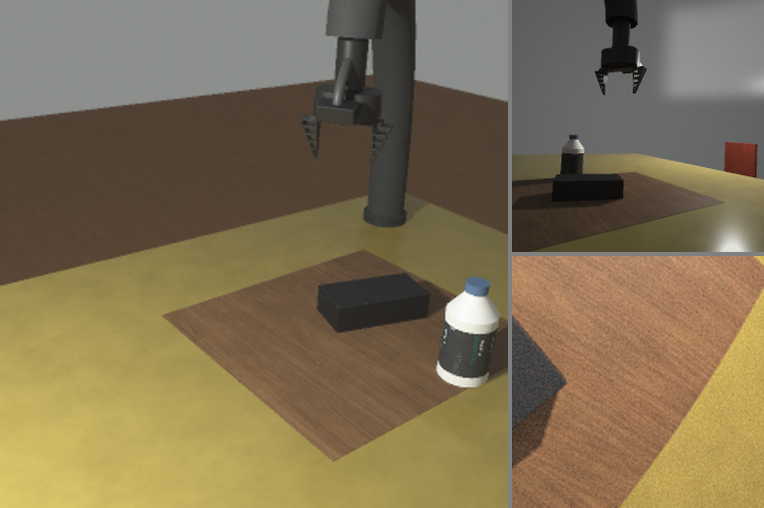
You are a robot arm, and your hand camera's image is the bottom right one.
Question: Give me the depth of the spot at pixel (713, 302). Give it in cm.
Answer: 34.5 centimetres

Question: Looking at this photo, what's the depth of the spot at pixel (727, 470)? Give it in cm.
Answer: 38.1 centimetres

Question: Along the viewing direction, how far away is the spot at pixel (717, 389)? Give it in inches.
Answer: 14.2 inches

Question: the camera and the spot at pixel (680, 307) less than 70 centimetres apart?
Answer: yes

